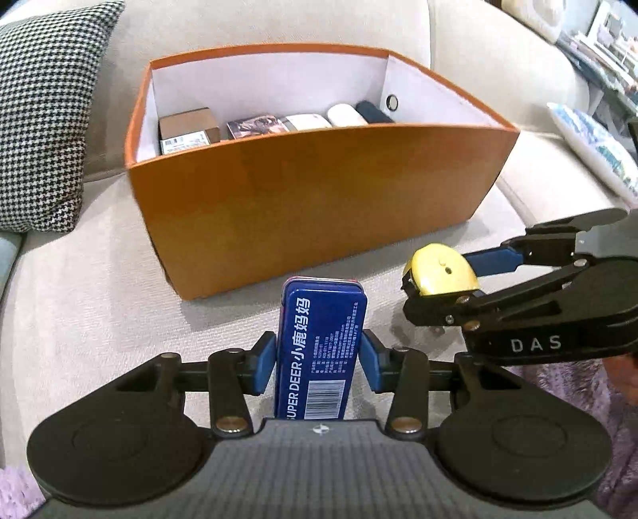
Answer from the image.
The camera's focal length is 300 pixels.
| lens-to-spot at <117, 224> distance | 22.0 centimeters |
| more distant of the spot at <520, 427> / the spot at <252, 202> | the spot at <252, 202> |
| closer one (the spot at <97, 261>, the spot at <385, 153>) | the spot at <385, 153> |
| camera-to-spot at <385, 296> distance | 22.1 centimeters |
